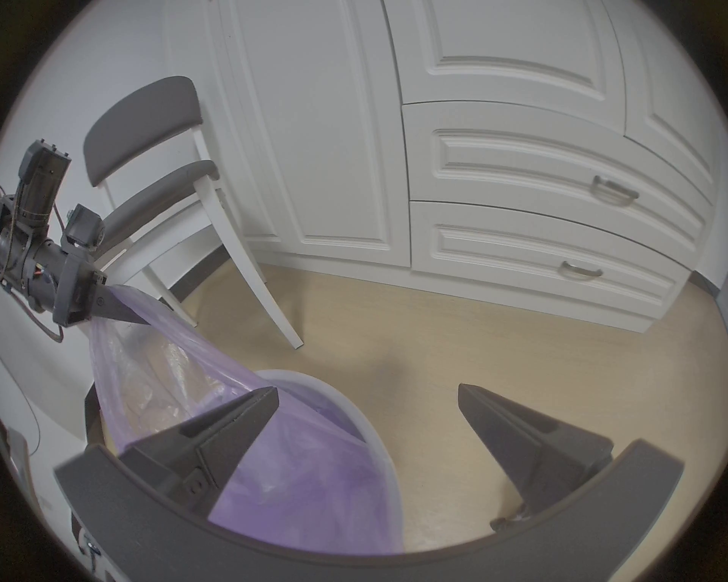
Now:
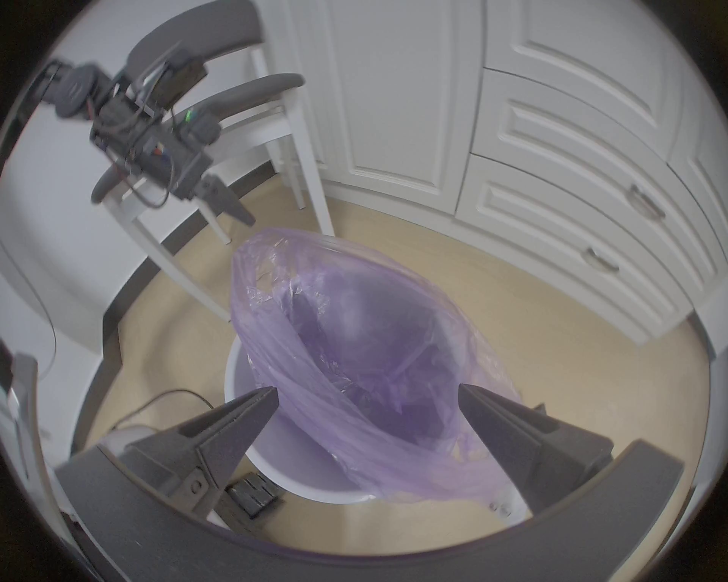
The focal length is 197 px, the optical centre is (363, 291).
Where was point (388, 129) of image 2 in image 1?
[326, 193]
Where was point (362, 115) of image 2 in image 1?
[299, 184]
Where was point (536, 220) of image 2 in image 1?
[498, 252]
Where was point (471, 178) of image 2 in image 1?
[418, 225]
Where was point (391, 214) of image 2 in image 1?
[350, 277]
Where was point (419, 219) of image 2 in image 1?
[378, 278]
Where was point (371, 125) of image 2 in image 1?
[310, 193]
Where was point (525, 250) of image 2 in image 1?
[495, 285]
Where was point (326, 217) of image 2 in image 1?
[270, 299]
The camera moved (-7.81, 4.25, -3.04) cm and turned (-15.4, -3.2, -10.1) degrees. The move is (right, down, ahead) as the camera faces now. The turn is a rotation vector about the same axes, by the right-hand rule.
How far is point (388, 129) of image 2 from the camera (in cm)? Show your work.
Same point in image 1: (326, 193)
Lens distortion: too large to triangulate
Depth ≈ 40.2 cm
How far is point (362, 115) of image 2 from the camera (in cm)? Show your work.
Same point in image 1: (299, 184)
Lens distortion: too large to triangulate
Depth ≈ 40.3 cm
